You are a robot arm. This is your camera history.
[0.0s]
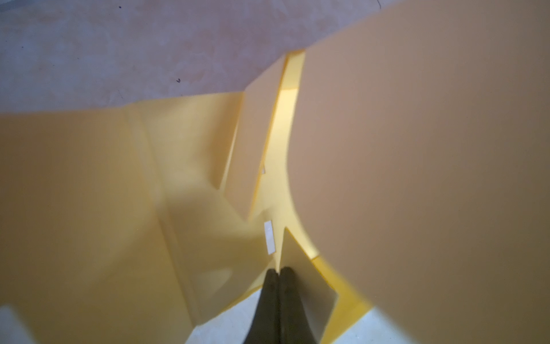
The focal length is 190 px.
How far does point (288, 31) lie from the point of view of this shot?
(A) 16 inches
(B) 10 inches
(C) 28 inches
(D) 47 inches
B

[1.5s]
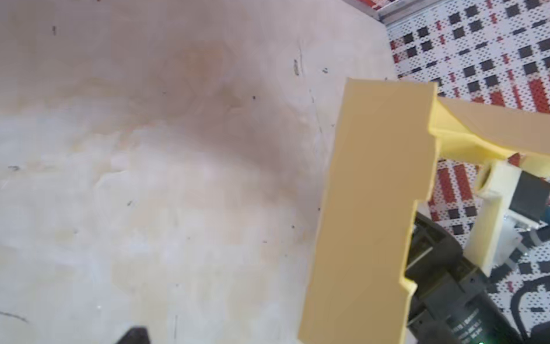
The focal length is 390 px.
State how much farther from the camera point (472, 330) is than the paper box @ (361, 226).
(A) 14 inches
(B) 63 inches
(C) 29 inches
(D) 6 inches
D

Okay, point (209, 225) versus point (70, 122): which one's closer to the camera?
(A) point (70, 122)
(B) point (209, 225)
A

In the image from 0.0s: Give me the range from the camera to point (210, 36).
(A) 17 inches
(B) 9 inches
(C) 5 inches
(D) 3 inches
B

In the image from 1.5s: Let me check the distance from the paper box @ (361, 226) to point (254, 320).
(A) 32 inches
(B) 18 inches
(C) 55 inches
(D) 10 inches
D

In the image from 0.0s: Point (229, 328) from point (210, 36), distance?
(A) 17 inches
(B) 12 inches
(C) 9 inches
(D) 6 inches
B

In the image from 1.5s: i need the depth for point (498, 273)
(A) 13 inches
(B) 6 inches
A

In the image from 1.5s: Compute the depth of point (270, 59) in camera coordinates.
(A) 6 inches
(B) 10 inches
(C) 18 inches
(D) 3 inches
C

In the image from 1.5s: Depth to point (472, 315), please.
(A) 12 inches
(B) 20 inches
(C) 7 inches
A

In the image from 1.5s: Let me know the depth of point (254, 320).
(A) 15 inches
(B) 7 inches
A

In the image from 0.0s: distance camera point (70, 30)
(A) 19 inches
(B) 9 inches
B

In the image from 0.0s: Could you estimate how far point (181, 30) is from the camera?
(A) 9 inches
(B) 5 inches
A

